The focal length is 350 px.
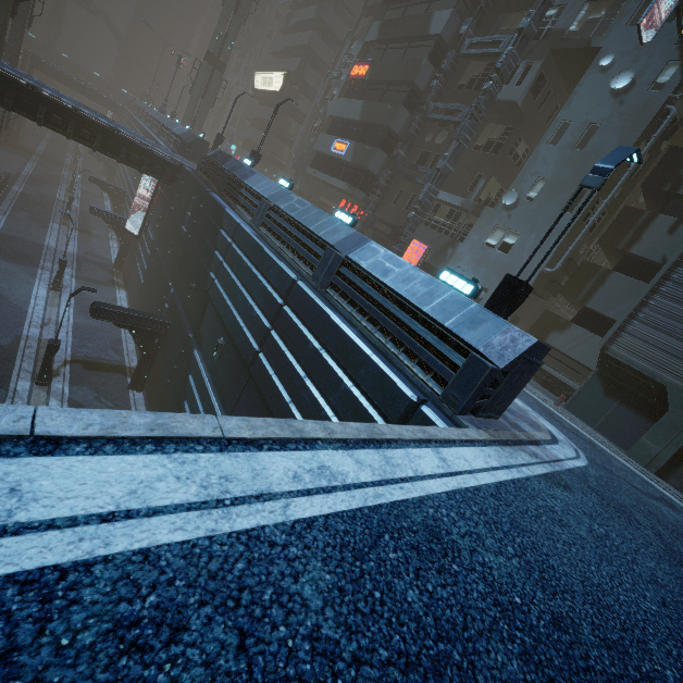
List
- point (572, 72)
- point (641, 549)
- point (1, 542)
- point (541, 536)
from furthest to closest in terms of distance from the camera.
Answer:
point (572, 72) → point (641, 549) → point (541, 536) → point (1, 542)

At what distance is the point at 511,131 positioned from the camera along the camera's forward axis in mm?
22351

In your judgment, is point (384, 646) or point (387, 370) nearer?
point (384, 646)

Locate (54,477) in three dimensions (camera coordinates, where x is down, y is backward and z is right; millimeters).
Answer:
(787, -2016, -1651)

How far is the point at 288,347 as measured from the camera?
35.9 feet

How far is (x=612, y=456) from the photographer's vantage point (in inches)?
459

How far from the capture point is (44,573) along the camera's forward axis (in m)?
1.63

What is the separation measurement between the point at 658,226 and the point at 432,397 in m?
16.7

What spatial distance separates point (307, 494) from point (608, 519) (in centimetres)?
626

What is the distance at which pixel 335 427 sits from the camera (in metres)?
4.03

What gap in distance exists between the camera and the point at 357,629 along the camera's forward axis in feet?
7.08

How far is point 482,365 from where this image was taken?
21.7ft

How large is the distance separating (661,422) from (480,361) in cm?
1087

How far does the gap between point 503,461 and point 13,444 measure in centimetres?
625

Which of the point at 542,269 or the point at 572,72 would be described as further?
the point at 572,72

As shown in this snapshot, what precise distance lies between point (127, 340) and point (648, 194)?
1244 inches

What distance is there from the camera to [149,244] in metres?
26.7

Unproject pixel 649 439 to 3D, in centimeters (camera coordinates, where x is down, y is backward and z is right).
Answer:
(357, -1260, 1118)

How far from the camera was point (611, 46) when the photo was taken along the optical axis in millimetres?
17490

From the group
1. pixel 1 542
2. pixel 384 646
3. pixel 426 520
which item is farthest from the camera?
pixel 426 520

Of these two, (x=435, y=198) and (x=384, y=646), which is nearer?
(x=384, y=646)

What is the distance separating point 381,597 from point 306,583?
23.1 inches

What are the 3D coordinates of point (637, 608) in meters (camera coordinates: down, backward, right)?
(3.12, -4.07, 3.46)
